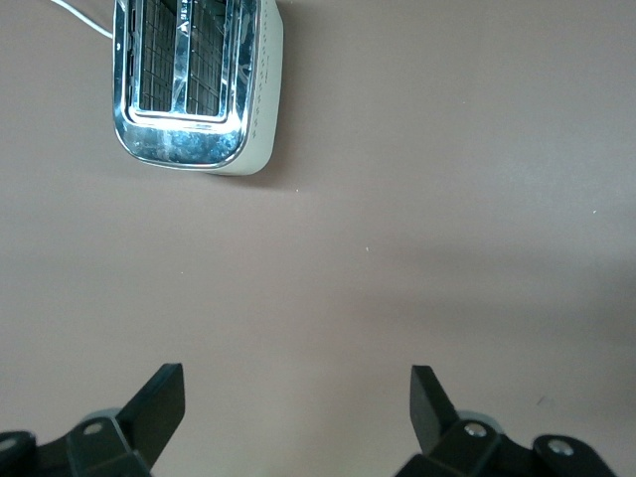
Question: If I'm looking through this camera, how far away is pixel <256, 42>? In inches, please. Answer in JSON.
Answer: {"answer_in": 16.0}

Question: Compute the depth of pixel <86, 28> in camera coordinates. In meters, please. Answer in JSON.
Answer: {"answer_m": 0.575}

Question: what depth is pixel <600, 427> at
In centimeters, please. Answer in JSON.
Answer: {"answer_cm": 61.8}

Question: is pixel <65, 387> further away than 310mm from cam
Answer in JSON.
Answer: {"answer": true}

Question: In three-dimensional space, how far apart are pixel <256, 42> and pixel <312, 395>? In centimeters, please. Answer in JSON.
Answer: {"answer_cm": 52.2}

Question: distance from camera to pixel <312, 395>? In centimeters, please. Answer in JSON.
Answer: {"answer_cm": 63.6}

